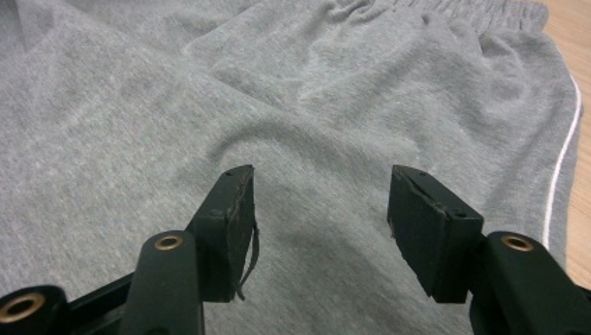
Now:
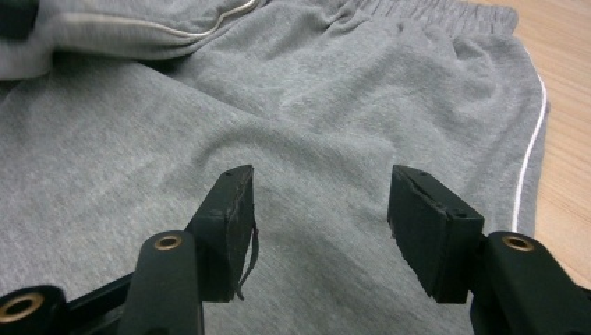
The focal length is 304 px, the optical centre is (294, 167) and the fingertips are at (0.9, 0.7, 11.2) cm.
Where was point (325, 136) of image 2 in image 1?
[346, 133]
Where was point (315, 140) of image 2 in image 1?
[338, 137]
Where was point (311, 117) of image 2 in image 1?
[331, 112]
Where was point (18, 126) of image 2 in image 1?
[18, 110]
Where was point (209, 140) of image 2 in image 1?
[226, 133]
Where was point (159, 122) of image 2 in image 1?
[171, 111]
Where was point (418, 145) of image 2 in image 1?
[443, 147]
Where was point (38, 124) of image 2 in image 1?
[40, 108]
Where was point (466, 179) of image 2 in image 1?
[492, 184]
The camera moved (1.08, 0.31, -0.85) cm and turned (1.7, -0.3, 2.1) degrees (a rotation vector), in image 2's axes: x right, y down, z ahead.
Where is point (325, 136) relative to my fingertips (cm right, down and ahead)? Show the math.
Same point in image 1: (346, 133)
Lens distortion: small
Corrected for the turn = (346, 133) rotated by (-1.7, 0.3, -2.1) degrees = (346, 140)
Parallax in x = 346 - 325 = 21 px
Pixels from centre = 346 - 294 = 52 px
Depth = (focal length * move right - pixels from centre * move ahead) / parallax = (304 * 1.08 - 52 * (-0.85)) / 21 = (328.32 - (-44.2)) / 21 = 372.52 / 21 = 17.7 cm
Right of the camera = (x - centre x) * depth / focal length = (325 - 294) * 17.7 / 304 = 1.8 cm
Down from the camera = (y - centre y) * depth / focal length = (136 - 167) * 17.7 / 304 = -1.8 cm
From the fingertips = (right, down, depth) - fingertips = (1.8, -1.8, 17.7) - (0.9, 0.7, 11.2) = (0.9, -2.5, 6.5) cm
Would closing now pinch that exact spot? no
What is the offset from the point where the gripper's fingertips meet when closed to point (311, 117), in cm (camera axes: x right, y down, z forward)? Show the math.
Same point in image 1: (331, 112)
Lens distortion: small
Corrected for the turn = (331, 112) rotated by (-1.7, 0.3, -2.1) degrees = (331, 120)
Parallax in x = 331 - 311 = 20 px
Pixels from centre = 331 - 294 = 37 px
Depth = (focal length * move right - pixels from centre * move ahead) / parallax = (304 * 1.08 - 37 * (-0.85)) / 20 = (328.32 - (-31.45)) / 20 = 359.77 / 20 = 18.0 cm
Right of the camera = (x - centre x) * depth / focal length = (311 - 294) * 18.0 / 304 = 1.0 cm
Down from the camera = (y - centre y) * depth / focal length = (117 - 167) * 18.0 / 304 = -3.0 cm
From the fingertips = (right, down, depth) - fingertips = (1.0, -3.0, 18.0) - (0.9, 0.7, 11.2) = (0.1, -3.7, 6.8) cm
Would closing now pinch that exact spot? no
